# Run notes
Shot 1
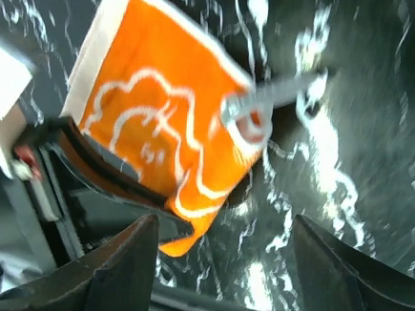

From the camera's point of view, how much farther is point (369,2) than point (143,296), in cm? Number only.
7.9
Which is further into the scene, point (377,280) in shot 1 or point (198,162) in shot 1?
point (198,162) in shot 1
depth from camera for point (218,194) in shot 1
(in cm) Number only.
26.8
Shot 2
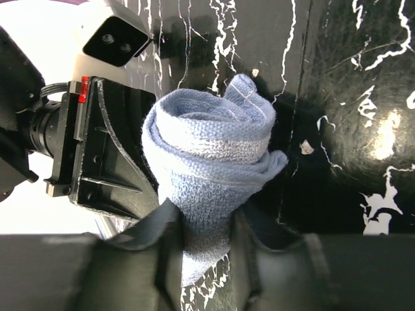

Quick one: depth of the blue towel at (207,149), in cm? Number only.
9.4
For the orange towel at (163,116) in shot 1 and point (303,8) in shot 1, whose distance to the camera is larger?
orange towel at (163,116) in shot 1
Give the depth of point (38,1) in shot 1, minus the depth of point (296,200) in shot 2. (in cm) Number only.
24.8
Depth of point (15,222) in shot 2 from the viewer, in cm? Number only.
63.1
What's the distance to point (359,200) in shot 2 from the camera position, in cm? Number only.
9.7
